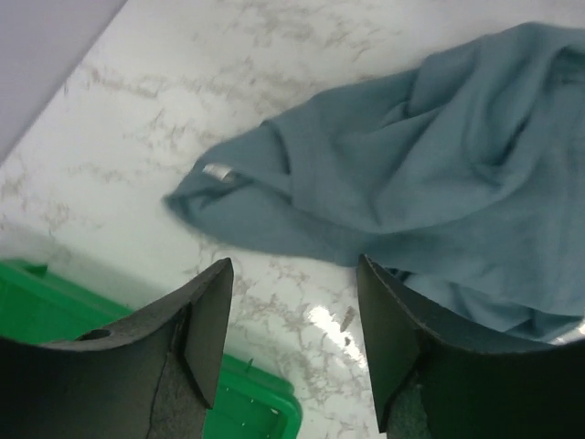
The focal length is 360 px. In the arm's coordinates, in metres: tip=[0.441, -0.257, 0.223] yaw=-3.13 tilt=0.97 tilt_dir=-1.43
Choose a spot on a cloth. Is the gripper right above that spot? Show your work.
Cloth: at (440, 169)
Where the gripper would land: (334, 255)
Error right in the image: about 0.086 m
Error up in the image: about 0.065 m
Image right, in the arm's axes = (cos(yaw), sin(yaw)) = (cos(-3.13), sin(-3.13)) = (-1.000, -0.012)
Image up, in the arm's axes = (-sin(yaw), cos(yaw)) = (0.012, -1.000)
Move = error right * image right + error up * image up = 0.086 * (-1.000, -0.012) + 0.065 * (0.012, -1.000) = (-0.085, -0.066) m
New position = tip + move = (0.441, -0.257) + (-0.085, -0.066) = (0.356, -0.323) m
Distance to move = sqrt((-0.085)^2 + (-0.066)^2) = 0.108 m
Lined up (within 0.02 m)? 0.108 >= 0.02, so no
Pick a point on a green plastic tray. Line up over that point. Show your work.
Green plastic tray: at (47, 317)
Where the gripper would land: (334, 255)
Error right in the image: about -0.318 m
Error up in the image: about -0.067 m
Image right, in the arm's axes = (cos(yaw), sin(yaw)) = (cos(-3.13), sin(-3.13)) = (-1.000, -0.012)
Image up, in the arm's axes = (-sin(yaw), cos(yaw)) = (0.012, -1.000)
Move = error right * image right + error up * image up = -0.318 * (-1.000, -0.012) + (-0.067) * (0.012, -1.000) = (0.317, 0.071) m
New position = tip + move = (0.441, -0.257) + (0.317, 0.071) = (0.758, -0.186) m
Distance to move = sqrt(0.317^2 + 0.071^2) = 0.325 m
Lined up to begin with (within 0.02 m)? 0.325 >= 0.02, so no
